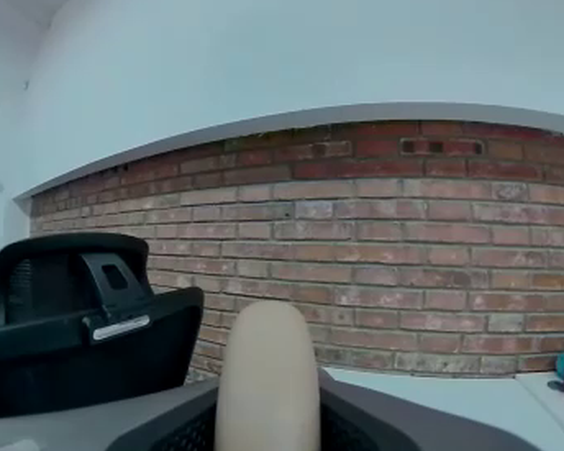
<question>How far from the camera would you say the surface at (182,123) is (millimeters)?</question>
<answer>Approx. 714 mm</answer>
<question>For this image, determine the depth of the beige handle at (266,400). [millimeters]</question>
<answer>Approx. 63 mm</answer>
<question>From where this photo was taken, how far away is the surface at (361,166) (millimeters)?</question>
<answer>Approx. 675 mm</answer>
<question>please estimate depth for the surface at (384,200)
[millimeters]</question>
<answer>Approx. 648 mm</answer>
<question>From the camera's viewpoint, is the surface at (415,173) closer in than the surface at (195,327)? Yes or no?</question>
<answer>No</answer>
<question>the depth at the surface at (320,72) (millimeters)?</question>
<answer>Approx. 589 mm</answer>
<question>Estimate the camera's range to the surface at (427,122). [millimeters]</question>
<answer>Approx. 624 mm</answer>
